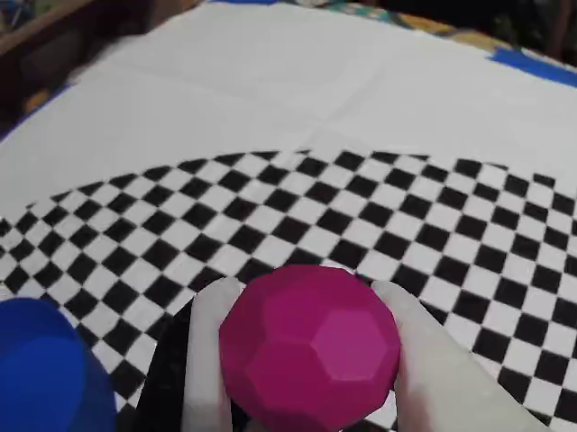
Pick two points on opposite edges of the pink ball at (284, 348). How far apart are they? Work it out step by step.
Actual span ≈ 3.4 cm
Endpoints: (220, 348), (399, 348)
Apparent span = 399 - 220 = 179 px
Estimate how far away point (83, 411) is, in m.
0.188
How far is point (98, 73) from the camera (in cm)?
49.8
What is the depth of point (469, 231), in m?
0.316
